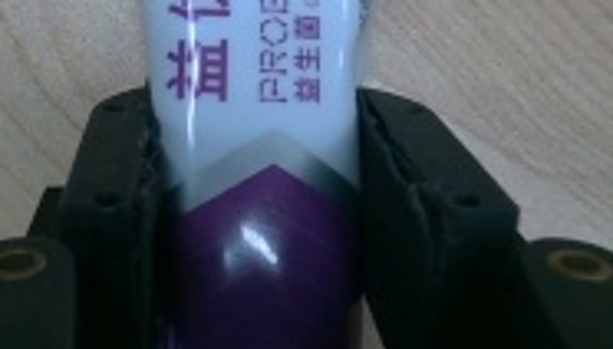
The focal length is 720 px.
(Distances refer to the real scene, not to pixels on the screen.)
1. What distance separates the point at column 439, row 21 from the point at column 555, row 202?
The actual distance between the point at column 439, row 21 and the point at column 555, row 202 is close to 34 mm.
2. Checking: how far is the point at column 519, row 265 from my camera right now?
The point at column 519, row 265 is at a depth of 72 mm.
3. Camera-wise, the point at column 555, row 202 or the point at column 294, row 238, which is closer?
Between the point at column 555, row 202 and the point at column 294, row 238, the one that comes first in depth is the point at column 294, row 238.
